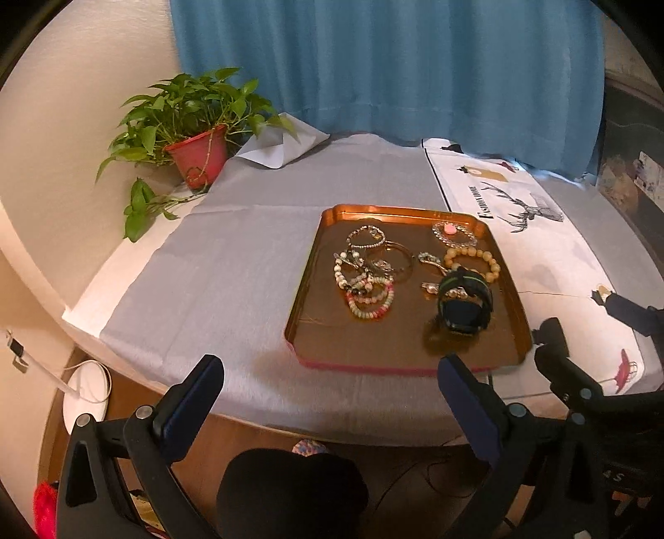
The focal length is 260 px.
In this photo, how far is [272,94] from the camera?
53.2cm

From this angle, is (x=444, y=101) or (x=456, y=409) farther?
(x=444, y=101)

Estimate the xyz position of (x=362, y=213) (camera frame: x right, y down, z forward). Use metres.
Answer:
(0.050, -0.105, 0.383)

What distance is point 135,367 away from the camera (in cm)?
27.4

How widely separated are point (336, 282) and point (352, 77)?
58.9cm

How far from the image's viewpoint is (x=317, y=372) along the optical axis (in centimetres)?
22.2

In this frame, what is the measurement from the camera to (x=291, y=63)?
47.3 cm

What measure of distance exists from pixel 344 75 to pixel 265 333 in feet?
2.116

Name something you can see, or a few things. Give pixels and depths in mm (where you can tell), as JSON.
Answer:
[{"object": "deer", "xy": [527, 207], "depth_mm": 389}, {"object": "pink charm", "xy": [452, 230], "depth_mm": 340}, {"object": "copper tray", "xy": [323, 352], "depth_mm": 237}, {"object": "red pot", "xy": [199, 153], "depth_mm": 451}, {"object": "blue curtain", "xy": [386, 66], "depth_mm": 471}, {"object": "thin gold bangle", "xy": [398, 257]}]

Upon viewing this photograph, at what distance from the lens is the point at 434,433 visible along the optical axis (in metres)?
0.184

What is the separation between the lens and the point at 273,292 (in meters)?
0.296

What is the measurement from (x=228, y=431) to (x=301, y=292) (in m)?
0.644

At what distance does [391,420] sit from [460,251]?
0.757 ft

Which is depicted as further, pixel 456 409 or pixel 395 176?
pixel 395 176

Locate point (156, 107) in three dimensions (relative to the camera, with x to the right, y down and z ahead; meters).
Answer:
(-0.320, -0.320, 0.303)

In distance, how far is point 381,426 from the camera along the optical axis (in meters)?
0.195

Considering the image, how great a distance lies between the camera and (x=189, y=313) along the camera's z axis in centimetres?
28.3

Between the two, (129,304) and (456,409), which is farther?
(129,304)
